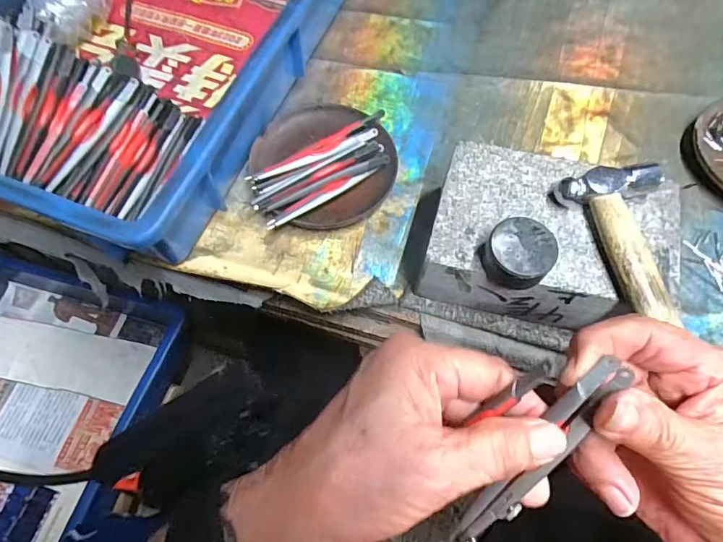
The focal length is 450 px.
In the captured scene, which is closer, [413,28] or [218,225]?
[218,225]

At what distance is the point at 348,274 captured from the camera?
13.14 inches

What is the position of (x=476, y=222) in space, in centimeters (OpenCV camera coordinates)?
(7.2, -3.0, 28.4)

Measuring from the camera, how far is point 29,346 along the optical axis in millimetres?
529

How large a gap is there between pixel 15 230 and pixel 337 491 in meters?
0.372

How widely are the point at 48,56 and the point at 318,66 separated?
0.704 feet

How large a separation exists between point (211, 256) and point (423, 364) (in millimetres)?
216

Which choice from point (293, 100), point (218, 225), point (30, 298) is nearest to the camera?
point (218, 225)

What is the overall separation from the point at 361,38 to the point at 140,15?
0.217m

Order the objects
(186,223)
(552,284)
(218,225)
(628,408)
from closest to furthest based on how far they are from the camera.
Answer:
1. (628,408)
2. (552,284)
3. (186,223)
4. (218,225)

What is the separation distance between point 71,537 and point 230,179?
251mm

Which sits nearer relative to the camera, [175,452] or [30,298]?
[175,452]

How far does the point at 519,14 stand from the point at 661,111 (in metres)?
0.164

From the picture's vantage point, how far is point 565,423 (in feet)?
0.587

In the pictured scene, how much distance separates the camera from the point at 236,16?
444 millimetres

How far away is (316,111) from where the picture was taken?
1.272 feet

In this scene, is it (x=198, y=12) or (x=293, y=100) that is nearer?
(x=293, y=100)

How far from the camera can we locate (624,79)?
0.407m

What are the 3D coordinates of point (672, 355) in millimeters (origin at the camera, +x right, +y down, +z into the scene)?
(127, 34, 185)

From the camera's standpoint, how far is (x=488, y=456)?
0.165 metres

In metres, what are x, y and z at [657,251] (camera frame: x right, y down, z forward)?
(0.178, -0.012, 0.273)

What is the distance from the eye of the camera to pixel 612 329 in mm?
184

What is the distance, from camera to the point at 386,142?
0.363 meters
